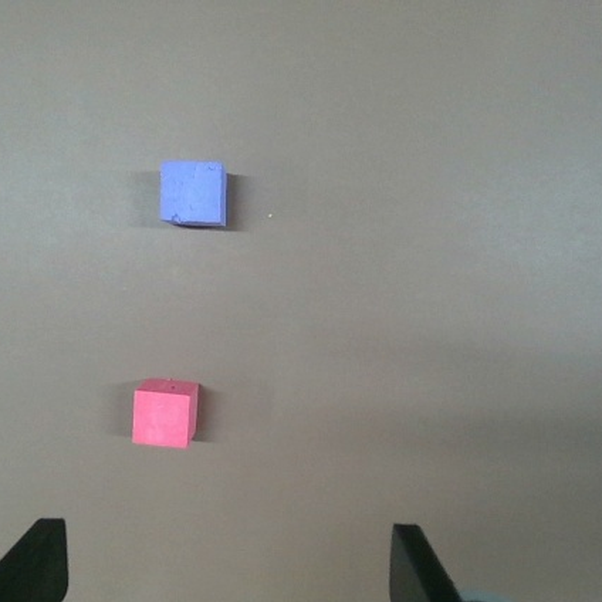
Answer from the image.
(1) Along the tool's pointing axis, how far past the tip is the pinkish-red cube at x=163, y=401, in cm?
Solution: Roughly 41.5 centimetres.
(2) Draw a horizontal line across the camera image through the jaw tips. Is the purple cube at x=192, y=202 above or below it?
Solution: Above.
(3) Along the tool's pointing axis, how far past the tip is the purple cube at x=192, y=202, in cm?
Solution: Roughly 40.4 centimetres.
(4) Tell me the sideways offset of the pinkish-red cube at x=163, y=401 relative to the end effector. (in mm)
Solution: 96 millimetres to the left.
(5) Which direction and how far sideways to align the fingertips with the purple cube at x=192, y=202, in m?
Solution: 0.062 metres to the left.
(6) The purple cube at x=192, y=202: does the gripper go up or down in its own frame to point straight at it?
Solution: Up.
